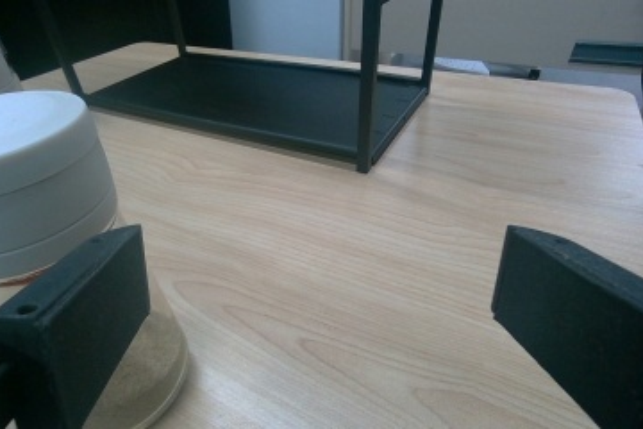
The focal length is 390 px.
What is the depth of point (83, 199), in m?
0.118
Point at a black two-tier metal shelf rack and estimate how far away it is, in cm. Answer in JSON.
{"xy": [331, 111], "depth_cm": 45.7}
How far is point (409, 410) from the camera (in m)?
0.189
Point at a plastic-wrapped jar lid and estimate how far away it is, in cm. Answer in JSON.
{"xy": [11, 188], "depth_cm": 10.1}
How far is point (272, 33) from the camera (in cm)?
160.7
